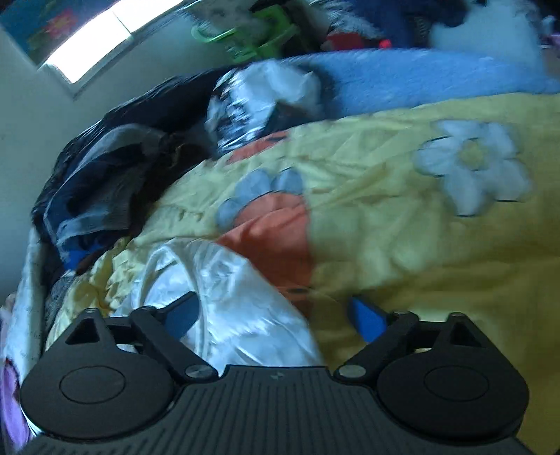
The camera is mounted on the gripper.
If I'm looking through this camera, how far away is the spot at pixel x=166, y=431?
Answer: 3cm
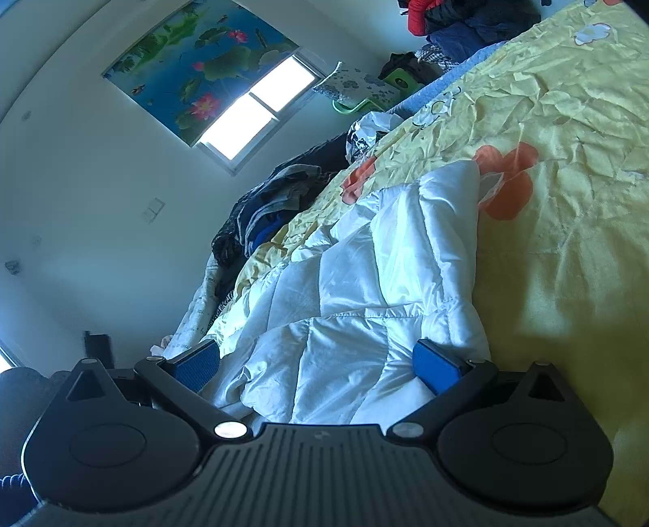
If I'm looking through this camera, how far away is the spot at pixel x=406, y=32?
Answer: 168cm
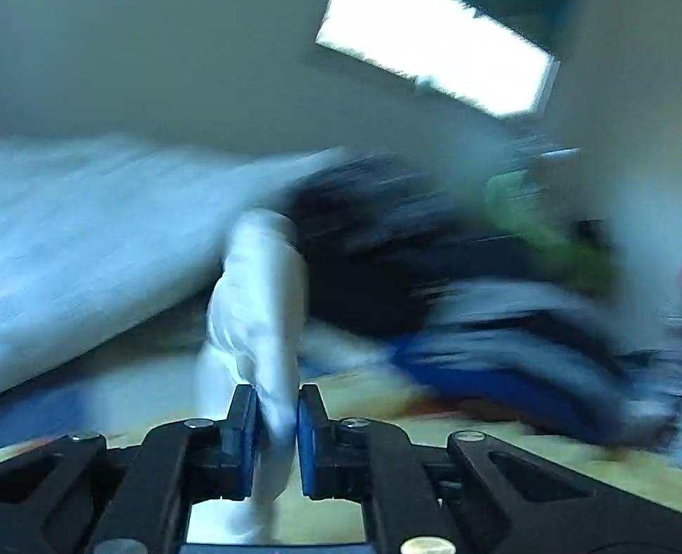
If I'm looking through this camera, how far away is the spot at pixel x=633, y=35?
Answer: 227cm
